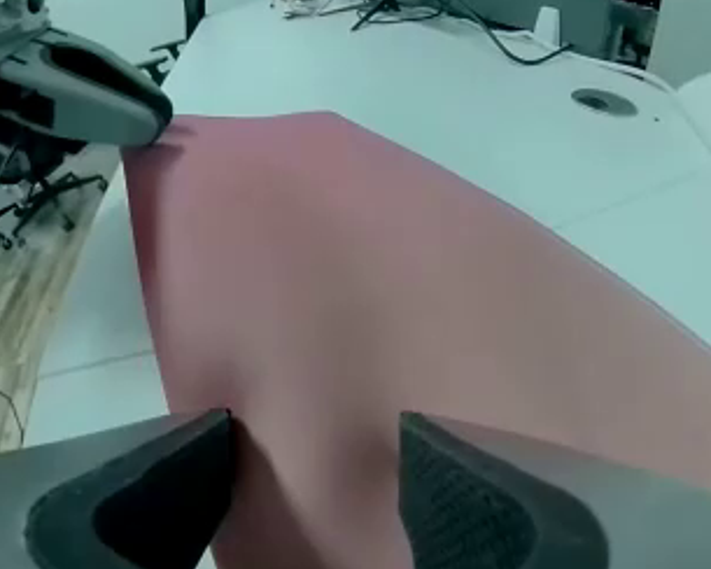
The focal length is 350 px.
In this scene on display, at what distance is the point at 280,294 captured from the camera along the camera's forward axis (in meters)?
0.157

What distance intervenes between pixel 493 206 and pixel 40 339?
1.686 m

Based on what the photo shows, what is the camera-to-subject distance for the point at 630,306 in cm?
14.4

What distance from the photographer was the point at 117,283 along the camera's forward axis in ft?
0.622

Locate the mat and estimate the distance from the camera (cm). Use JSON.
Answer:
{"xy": [453, 301], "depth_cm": 13.8}

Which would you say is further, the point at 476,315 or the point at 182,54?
the point at 182,54

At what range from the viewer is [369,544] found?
97 millimetres

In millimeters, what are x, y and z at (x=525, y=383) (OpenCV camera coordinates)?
(64, 38, 128)

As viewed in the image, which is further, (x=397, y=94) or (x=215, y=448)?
(x=397, y=94)

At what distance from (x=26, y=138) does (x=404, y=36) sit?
579 mm

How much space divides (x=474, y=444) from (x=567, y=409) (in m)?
0.073

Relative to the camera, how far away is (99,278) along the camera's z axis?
19.4 centimetres

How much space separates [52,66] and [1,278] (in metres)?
2.159

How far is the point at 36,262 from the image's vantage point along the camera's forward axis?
144.1cm

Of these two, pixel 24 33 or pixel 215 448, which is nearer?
pixel 215 448

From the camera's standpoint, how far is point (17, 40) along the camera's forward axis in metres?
0.124

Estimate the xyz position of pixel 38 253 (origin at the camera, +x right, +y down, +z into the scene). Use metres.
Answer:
(-1.738, -0.129, 1.488)

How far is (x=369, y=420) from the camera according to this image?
116mm
